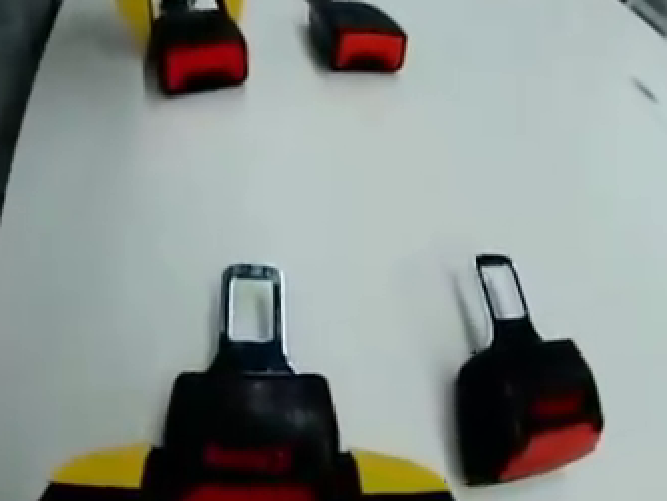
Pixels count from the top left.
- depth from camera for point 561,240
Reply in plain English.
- About 20.3 centimeters.
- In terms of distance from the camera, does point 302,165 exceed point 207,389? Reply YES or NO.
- YES
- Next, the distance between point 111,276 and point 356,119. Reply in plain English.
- That's roughly 14.8 centimeters.
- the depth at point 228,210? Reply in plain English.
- Close to 17.4 centimeters.
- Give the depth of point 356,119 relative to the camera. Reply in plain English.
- Roughly 22.3 centimeters from the viewpoint.
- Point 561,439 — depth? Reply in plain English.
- Its depth is about 11.5 centimeters.
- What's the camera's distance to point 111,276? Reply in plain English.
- Point 111,276 sits about 14.7 centimeters away.
